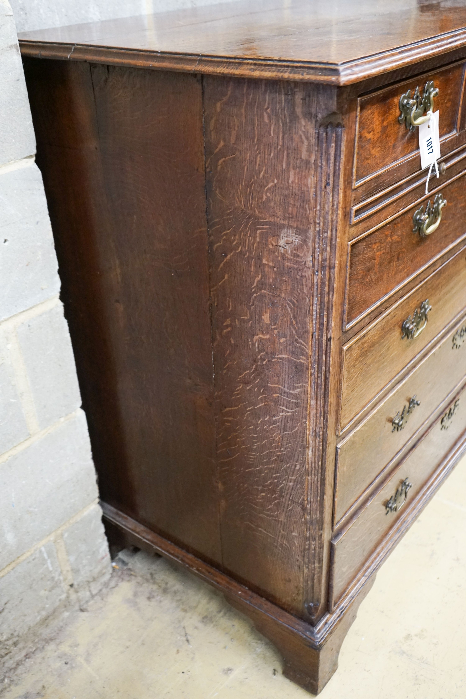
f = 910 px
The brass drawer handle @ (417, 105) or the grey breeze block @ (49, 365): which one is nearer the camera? the brass drawer handle
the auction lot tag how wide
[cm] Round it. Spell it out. three centimetres
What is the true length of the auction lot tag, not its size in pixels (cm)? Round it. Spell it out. eight centimetres
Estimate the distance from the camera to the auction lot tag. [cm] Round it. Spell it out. one hundred thirty-seven centimetres
